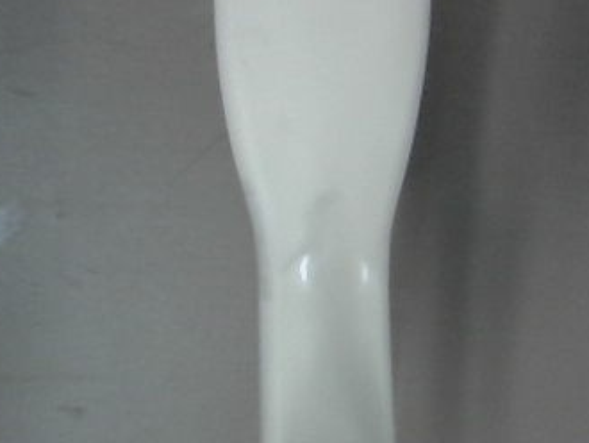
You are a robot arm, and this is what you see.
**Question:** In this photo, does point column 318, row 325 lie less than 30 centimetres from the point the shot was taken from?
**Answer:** yes

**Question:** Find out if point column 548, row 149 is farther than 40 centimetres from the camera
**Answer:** no

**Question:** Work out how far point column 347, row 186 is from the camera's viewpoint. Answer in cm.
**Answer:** 15.2 centimetres

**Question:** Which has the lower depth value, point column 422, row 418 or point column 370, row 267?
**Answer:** point column 370, row 267

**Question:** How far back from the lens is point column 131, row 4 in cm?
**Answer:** 24.5 centimetres

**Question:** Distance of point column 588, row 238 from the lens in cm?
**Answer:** 26.9 centimetres

